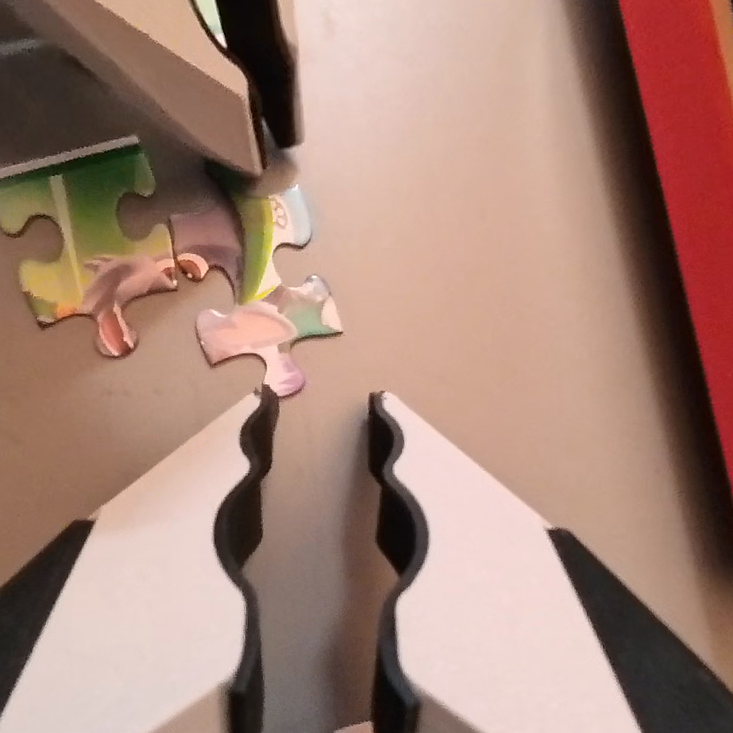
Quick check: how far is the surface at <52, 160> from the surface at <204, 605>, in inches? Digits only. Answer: 4.9
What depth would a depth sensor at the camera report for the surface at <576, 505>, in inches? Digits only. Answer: 6.5
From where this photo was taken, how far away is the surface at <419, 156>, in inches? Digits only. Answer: 6.9
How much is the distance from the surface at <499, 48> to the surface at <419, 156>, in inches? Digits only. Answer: 1.4
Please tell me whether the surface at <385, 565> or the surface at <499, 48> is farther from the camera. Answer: surface at <499, 48>
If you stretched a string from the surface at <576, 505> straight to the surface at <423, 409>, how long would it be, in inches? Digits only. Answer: 1.8
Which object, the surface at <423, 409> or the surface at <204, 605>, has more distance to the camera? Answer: surface at <423, 409>
